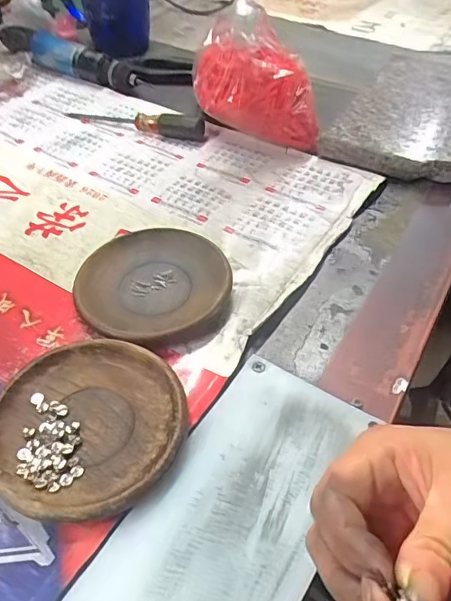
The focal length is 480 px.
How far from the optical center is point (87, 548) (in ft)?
0.789

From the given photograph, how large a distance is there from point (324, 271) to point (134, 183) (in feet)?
0.685

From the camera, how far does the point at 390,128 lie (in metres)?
0.485

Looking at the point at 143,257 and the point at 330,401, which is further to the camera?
the point at 143,257

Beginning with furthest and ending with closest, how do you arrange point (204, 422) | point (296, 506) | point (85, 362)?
point (85, 362), point (204, 422), point (296, 506)

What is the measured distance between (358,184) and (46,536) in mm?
377

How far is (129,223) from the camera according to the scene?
430 millimetres

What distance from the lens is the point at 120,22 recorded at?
2.124 ft

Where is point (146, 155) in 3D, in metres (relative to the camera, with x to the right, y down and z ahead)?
(-0.082, -0.151, 0.497)

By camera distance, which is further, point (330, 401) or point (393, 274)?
point (393, 274)

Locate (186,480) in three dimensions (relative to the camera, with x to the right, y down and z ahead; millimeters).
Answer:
(-21, 97, 260)

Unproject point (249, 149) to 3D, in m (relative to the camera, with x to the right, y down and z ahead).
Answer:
(0.025, -0.158, 0.504)

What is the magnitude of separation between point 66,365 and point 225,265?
136 millimetres

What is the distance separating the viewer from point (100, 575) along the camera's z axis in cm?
23.0

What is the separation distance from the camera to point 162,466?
0.255 metres

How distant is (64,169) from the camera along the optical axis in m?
0.483

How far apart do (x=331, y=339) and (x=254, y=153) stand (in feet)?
0.802

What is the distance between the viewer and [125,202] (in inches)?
17.64

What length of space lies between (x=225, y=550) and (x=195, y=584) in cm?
2.1

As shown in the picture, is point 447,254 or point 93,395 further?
point 447,254

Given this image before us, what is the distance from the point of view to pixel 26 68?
0.617 meters

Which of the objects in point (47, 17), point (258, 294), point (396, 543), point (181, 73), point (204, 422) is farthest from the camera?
point (47, 17)

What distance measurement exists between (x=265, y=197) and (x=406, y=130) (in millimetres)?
167
